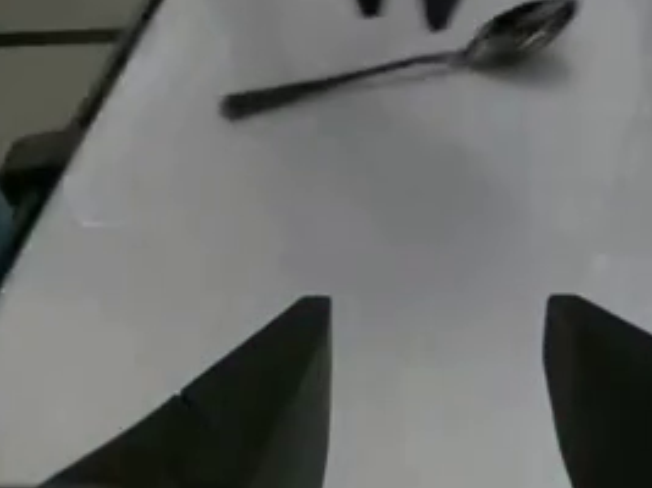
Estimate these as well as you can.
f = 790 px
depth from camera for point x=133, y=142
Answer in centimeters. 37.8 centimeters, roughly.
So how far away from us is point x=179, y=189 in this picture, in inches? About 13.7 inches.
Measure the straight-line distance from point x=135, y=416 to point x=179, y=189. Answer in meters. Straight line: 0.110 meters.
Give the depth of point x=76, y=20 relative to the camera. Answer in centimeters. Maybe 200.1 centimeters.
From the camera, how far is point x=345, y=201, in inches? About 12.8 inches from the camera.
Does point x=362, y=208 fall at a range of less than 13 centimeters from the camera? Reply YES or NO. NO
